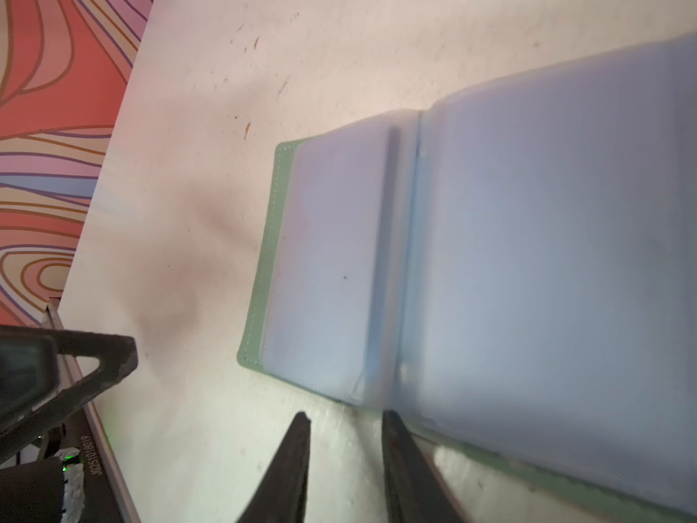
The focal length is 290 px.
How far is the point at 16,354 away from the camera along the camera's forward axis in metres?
0.081

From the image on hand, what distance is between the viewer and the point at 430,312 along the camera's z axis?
0.094 meters

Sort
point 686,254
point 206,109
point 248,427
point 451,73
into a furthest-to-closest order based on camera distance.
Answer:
1. point 206,109
2. point 248,427
3. point 451,73
4. point 686,254

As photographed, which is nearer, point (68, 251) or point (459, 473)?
point (459, 473)

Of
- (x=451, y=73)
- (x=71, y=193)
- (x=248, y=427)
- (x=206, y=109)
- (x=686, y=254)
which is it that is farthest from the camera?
(x=71, y=193)

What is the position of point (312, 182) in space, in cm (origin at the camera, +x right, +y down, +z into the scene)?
(-1.7, -3.5, 14.0)

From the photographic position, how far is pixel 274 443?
124 mm

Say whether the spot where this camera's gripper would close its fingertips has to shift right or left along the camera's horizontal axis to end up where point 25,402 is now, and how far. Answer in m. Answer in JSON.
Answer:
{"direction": "left", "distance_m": 0.087}

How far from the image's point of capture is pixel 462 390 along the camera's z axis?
8.5 cm

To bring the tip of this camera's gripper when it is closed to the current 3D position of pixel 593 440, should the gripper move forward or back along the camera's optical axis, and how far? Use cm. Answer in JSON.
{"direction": "back", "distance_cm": 2.7}

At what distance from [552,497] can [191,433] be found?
0.166 meters

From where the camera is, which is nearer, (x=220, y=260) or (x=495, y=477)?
(x=495, y=477)

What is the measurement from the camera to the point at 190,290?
0.189m

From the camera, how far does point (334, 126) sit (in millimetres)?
141

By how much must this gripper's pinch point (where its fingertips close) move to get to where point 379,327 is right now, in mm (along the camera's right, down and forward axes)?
(14, -28, 10)

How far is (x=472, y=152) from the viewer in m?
0.098

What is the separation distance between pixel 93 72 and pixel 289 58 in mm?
406

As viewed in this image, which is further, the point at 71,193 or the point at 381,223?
the point at 71,193

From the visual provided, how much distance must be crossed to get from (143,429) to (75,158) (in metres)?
0.401

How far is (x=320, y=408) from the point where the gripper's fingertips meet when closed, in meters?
0.022

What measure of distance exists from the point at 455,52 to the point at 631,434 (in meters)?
0.120

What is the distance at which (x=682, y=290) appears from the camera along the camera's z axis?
65 mm

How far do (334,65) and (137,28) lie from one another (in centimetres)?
46.2

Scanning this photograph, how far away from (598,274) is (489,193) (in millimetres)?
34

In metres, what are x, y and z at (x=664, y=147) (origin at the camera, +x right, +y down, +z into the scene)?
(0.075, -0.026, 0.072)

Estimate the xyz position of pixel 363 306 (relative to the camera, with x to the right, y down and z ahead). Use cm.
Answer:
(0.5, 1.6, 11.0)

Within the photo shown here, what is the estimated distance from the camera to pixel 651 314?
6.7cm
